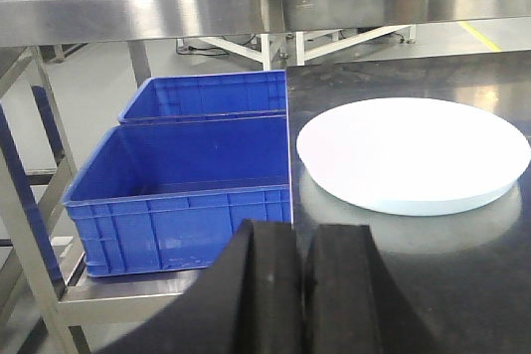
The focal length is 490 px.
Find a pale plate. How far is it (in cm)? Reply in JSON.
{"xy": [418, 157], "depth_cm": 41.5}
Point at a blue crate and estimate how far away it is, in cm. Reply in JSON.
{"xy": [177, 215], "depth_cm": 88.1}
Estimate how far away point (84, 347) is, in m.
0.971
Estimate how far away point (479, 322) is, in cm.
25.8
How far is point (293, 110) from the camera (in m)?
0.522
